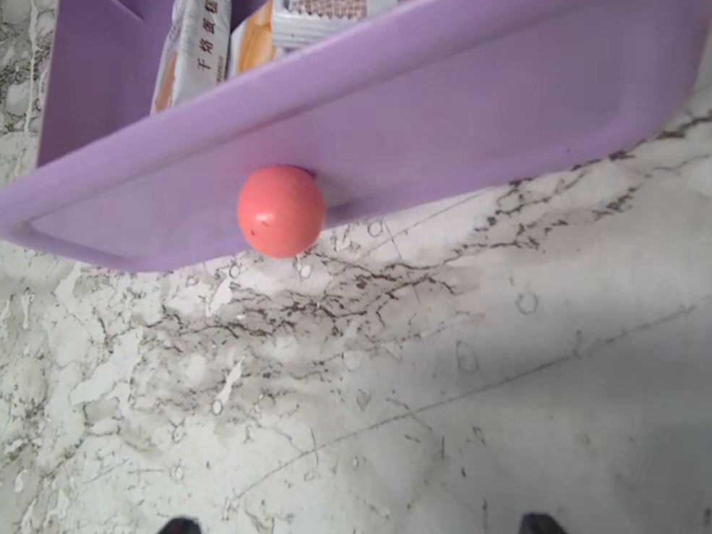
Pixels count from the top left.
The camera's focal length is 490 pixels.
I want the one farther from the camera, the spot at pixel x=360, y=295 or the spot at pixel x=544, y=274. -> I'd go with the spot at pixel x=360, y=295.
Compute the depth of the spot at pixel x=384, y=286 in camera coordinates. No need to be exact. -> The depth is 16 centimetres.
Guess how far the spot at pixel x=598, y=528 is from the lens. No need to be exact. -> Depth: 11 centimetres.
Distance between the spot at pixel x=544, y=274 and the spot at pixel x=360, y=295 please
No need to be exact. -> My estimate is 6 centimetres.
